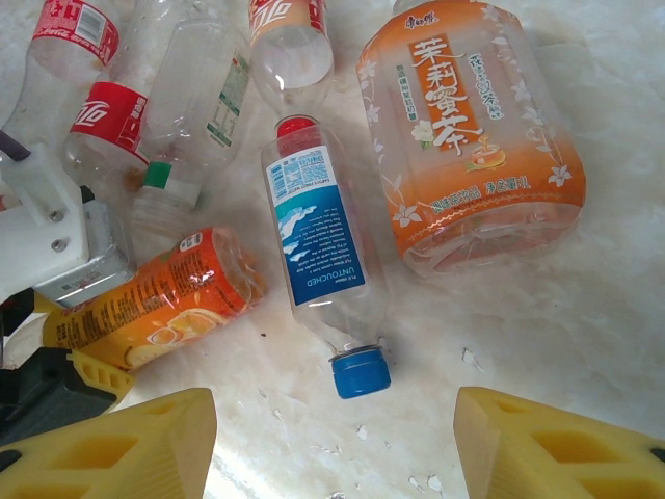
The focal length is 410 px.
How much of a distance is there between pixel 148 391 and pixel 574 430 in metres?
0.285

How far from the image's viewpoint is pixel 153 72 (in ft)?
1.112

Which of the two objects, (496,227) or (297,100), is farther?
(297,100)

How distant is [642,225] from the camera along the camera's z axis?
24.2 centimetres

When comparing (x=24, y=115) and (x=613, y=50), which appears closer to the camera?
(x=613, y=50)

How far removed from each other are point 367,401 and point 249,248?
0.445ft

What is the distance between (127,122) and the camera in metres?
0.304

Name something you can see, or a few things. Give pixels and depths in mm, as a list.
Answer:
- blue-capped bottle [317, 239]: 226 mm

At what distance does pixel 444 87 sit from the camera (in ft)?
0.703

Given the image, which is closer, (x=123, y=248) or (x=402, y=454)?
(x=123, y=248)

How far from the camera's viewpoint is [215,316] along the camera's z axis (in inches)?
9.64

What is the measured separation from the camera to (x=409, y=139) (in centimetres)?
21.0

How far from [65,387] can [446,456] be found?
0.204 m

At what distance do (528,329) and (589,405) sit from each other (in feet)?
0.163

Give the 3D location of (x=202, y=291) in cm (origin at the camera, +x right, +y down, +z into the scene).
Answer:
(-7.5, 2.2, 23.4)

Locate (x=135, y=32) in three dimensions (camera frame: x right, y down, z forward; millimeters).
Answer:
(-184, -207, 378)

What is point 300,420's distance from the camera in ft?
0.837

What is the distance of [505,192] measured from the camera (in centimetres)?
18.8
